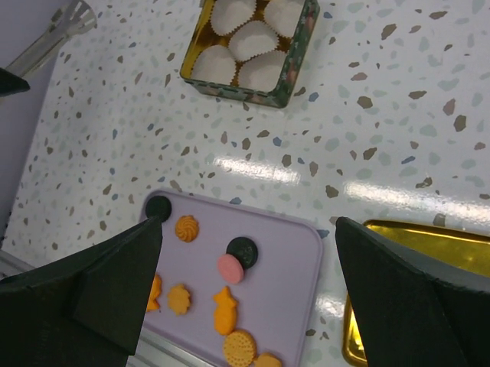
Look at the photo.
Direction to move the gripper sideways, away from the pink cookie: right.
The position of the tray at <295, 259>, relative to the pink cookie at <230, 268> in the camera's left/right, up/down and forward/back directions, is 8.8 cm right, 1.6 cm up and 1.5 cm back.
